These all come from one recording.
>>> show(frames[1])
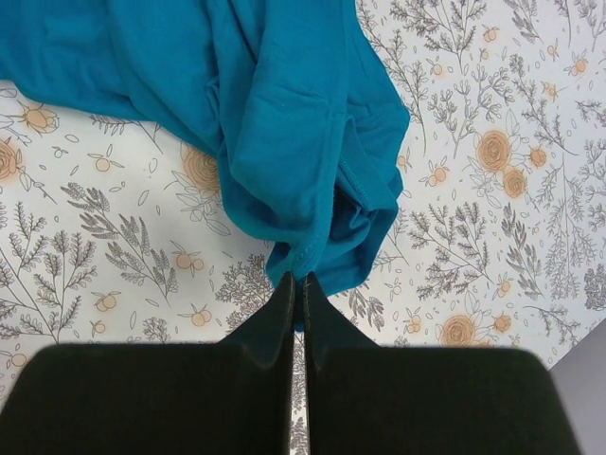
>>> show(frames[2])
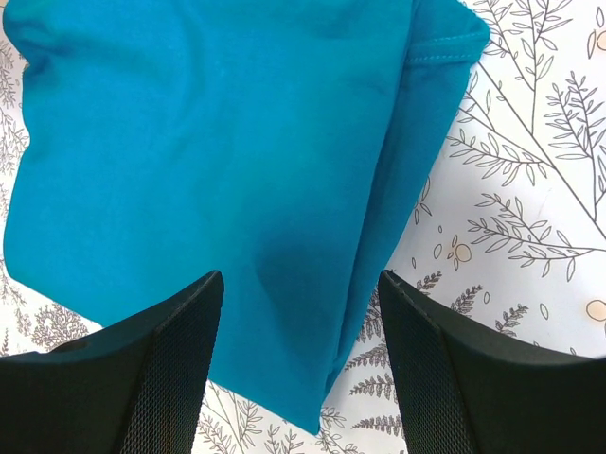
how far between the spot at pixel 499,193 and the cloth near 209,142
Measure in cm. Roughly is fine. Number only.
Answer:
14
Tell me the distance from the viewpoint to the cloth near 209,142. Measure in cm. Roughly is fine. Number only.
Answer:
18
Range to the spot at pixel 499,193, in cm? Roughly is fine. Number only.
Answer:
16
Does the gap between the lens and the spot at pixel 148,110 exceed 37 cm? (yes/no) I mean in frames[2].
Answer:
No
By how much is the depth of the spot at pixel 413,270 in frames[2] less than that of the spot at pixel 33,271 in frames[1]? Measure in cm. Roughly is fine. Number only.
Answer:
8
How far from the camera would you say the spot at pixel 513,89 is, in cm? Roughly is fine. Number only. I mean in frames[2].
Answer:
16
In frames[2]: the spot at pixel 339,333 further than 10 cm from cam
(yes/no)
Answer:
Yes
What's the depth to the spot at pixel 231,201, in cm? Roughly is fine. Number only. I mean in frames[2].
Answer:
18
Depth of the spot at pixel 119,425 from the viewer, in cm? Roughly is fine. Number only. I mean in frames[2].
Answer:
7
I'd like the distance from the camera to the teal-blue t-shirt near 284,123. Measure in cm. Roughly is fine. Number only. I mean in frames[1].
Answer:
18
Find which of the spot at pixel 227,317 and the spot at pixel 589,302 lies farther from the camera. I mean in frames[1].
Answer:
spot at pixel 589,302
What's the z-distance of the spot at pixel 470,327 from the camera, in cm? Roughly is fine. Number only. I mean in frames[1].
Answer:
37
